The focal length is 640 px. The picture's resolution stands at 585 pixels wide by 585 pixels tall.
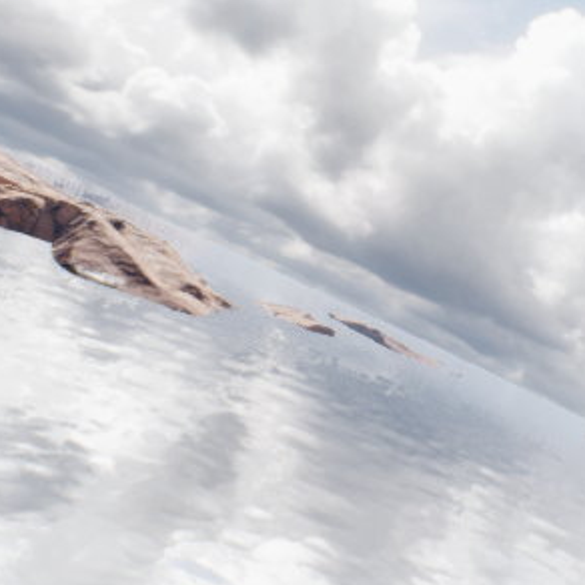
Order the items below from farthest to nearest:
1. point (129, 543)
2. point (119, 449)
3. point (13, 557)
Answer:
point (119, 449), point (129, 543), point (13, 557)

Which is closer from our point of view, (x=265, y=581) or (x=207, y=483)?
(x=265, y=581)

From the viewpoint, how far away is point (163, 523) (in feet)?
166

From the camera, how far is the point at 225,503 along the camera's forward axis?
191ft

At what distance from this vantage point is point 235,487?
6231 centimetres

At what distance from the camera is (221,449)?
2770 inches

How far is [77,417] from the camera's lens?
6321 cm

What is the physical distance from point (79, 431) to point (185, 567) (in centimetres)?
1903

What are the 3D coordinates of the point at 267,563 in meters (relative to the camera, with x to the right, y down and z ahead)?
(-1.08, 19.46, 51.01)

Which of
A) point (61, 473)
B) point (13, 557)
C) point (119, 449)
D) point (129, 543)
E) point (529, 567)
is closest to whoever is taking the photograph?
point (13, 557)

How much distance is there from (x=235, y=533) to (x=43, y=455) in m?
15.4

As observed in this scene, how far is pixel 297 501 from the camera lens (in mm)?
65027

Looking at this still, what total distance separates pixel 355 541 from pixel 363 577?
21.3ft

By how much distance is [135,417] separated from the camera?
227ft

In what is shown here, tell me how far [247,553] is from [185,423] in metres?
24.3

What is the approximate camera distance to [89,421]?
208 feet

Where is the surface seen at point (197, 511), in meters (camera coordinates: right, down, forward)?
(-6.56, 16.59, 54.65)

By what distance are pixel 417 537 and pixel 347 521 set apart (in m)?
8.96

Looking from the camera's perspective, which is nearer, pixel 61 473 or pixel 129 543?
pixel 129 543

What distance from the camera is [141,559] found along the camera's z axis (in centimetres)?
4507

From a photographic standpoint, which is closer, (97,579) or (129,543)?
(97,579)

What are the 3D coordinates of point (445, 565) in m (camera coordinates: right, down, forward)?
(15.60, 26.21, 64.55)

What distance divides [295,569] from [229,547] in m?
5.31
